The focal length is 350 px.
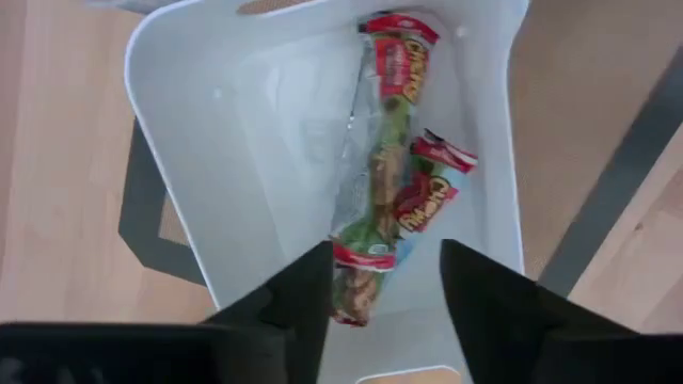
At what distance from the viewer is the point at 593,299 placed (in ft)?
0.76

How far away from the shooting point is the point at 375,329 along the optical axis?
21.2 centimetres

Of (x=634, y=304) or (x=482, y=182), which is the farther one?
(x=634, y=304)

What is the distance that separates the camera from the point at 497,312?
69 mm

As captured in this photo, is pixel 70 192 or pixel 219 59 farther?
pixel 70 192

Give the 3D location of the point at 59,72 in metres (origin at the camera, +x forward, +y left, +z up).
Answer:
(0.199, 0.166, 0.072)

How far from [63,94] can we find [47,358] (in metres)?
0.23

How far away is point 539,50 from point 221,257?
0.20 metres

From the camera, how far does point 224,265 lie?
15.2 centimetres

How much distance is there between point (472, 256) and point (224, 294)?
0.11 metres

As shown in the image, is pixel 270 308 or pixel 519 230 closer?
pixel 270 308

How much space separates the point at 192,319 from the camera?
24.7cm

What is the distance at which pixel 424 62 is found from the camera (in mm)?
168

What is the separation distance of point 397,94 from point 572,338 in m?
0.13

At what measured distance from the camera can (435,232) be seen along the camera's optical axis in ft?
0.69

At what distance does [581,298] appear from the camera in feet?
0.76

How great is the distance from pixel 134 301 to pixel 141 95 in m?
0.18

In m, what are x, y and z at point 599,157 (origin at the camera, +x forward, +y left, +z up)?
(0.202, -0.150, 0.022)

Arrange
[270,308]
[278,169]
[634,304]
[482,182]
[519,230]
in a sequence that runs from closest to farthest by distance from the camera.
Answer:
[270,308] < [519,230] < [482,182] < [278,169] < [634,304]

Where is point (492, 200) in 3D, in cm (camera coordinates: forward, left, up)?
(17.4, -7.5, -0.2)

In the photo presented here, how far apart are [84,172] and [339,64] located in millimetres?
174

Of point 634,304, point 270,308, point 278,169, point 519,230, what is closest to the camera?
point 270,308

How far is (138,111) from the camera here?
4.72 inches
